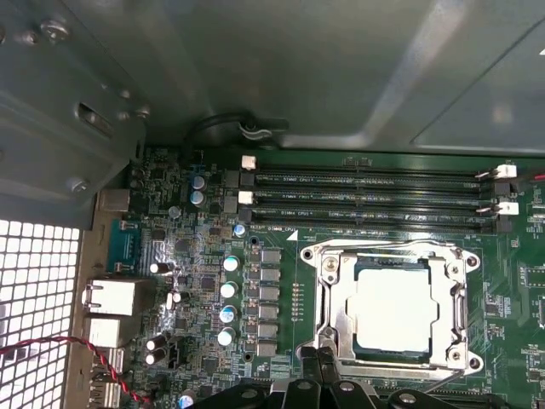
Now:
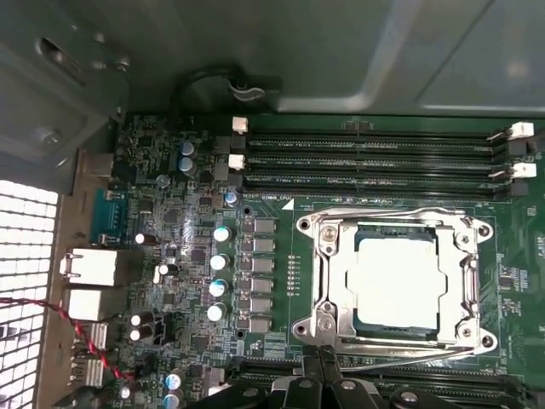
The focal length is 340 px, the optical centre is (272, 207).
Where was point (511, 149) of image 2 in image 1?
[496, 189]
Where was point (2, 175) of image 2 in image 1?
[36, 219]
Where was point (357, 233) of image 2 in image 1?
[356, 264]
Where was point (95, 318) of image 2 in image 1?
[114, 345]
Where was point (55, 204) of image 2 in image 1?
[77, 240]
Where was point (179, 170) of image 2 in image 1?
[190, 203]
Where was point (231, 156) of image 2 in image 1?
[240, 192]
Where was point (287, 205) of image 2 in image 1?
[291, 236]
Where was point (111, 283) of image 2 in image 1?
[130, 313]
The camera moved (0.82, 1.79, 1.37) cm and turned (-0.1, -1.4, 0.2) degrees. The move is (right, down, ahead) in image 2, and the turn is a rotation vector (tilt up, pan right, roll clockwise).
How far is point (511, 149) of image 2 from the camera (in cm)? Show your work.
Match in image 1: (496, 189)
Lens distortion: small
Without the rotation = (496, 189) rotated by (0.1, 1.4, -0.2) degrees = (508, 187)
Parallax in y = 187 − 149 = 38 px
Pixels from centre = 187 − 207 = -20 px
Depth = (focal length × move down − pixels from centre × move ahead) ÷ parallax = (340 × 1.79 − (-20) × 1.37) ÷ 38 = (608.6 − (-27.4)) ÷ 38 = 636 ÷ 38 = 16.7 cm
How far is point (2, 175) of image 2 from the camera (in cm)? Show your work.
Match in image 1: (36, 219)
Lens distortion: small
Without the rotation = (36, 219) rotated by (0.1, 1.4, -0.2) degrees = (48, 219)
Parallax in x = 48 − 2 = 46 px
Pixels from centre = 48 − 272 = -224 px
Depth = (focal length × move right − pixels from centre × move ahead) ÷ parallax = (340 × 0.82 − (-224) × 1.37) ÷ 46 = (278.8 − (-306.88)) ÷ 46 = 585.68 ÷ 46 = 12.7 cm
